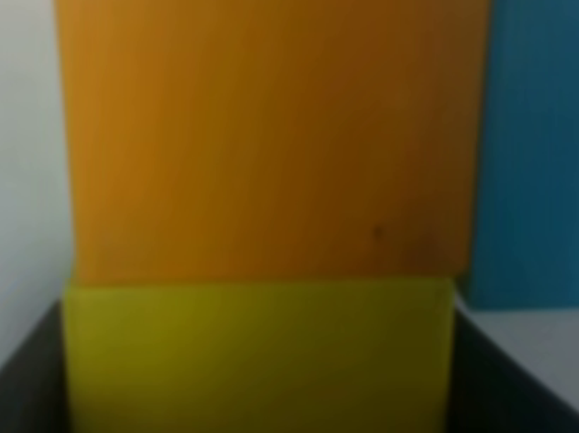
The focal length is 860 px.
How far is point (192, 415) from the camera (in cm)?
11.1
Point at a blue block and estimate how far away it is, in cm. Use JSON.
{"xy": [566, 106], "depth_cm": 10.3}
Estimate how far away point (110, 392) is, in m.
0.110
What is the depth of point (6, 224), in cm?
13.4
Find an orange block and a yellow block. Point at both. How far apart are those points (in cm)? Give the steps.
Orange block: pixel (269, 64), depth ≈ 9.7 cm
Yellow block: pixel (260, 367), depth ≈ 10.9 cm
Difference across the image ≈ 3.8 cm
Depth difference = 10.9 - 9.7 = 1.2 cm
Distance = √(difference across the image² + depth difference²) = √(3.8² + 1.2²) = 4.0 cm
